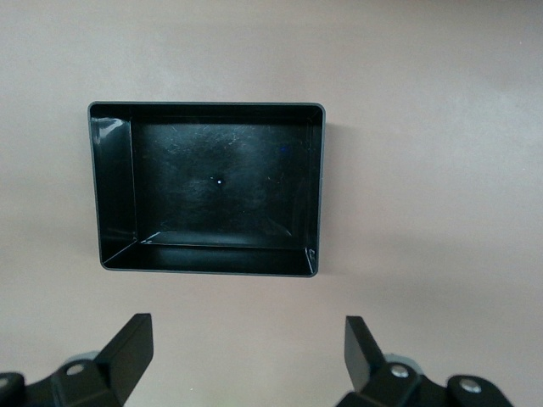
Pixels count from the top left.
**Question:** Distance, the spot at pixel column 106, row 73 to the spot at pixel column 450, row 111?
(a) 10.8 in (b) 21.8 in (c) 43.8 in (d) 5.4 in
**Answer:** b

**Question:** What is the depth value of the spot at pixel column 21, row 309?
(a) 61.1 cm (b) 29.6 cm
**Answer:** a

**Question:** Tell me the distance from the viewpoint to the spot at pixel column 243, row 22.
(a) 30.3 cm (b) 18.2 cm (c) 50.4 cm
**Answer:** c

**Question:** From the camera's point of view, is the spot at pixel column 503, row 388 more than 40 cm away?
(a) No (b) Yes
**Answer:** b

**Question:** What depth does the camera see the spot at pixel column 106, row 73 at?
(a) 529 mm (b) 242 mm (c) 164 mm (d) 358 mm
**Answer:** a

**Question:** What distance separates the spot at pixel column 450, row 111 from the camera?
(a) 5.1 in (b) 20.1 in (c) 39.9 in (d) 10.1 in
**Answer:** b

